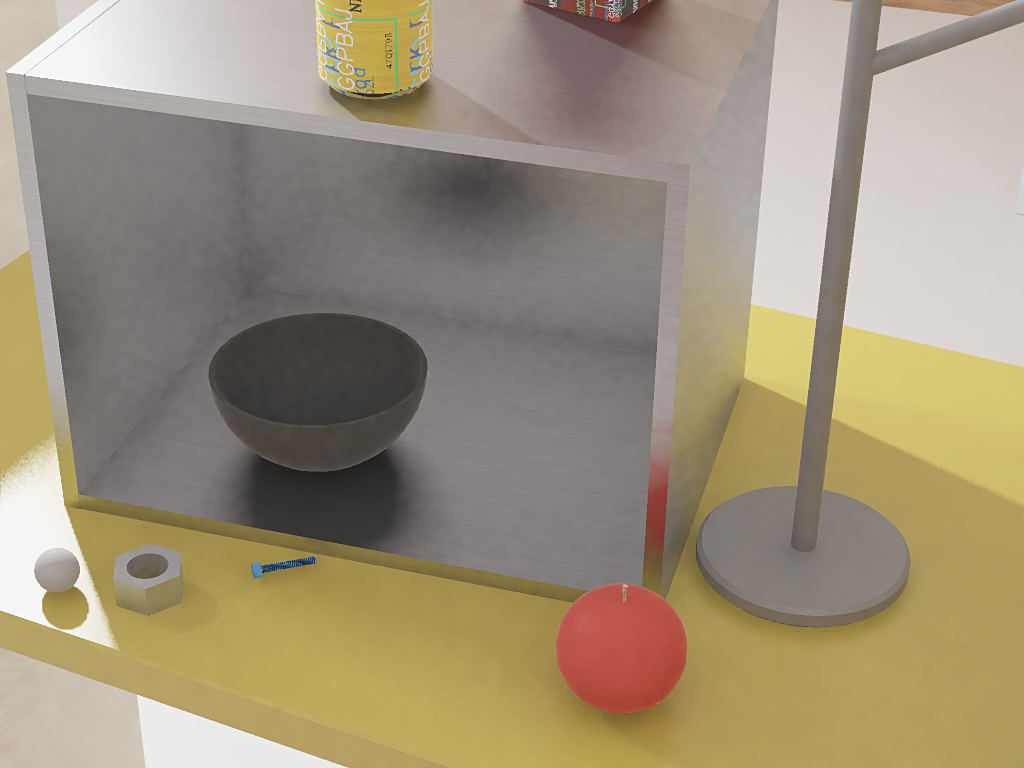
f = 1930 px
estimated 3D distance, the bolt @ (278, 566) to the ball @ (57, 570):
13.1 centimeters
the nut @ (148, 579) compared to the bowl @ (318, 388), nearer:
the nut
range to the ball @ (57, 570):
114.2 centimeters
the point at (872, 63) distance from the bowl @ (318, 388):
46.9 centimeters
